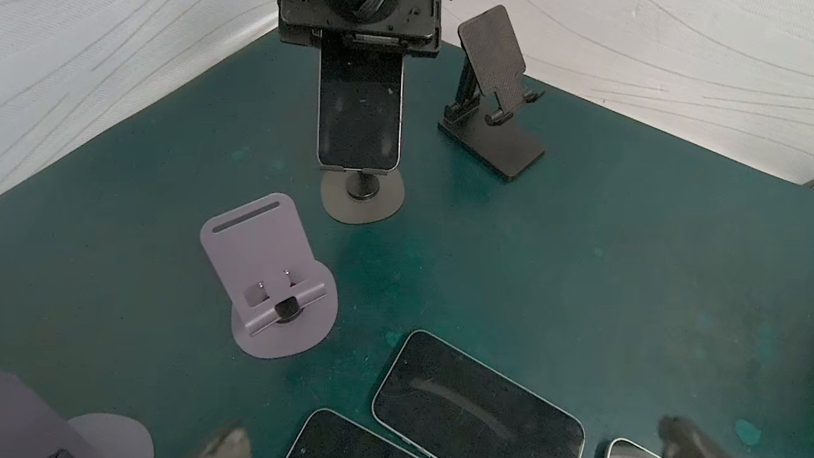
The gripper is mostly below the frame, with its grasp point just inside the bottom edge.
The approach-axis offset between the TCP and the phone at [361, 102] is 30.4 cm.
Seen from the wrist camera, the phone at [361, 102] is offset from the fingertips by 7.5 cm left.
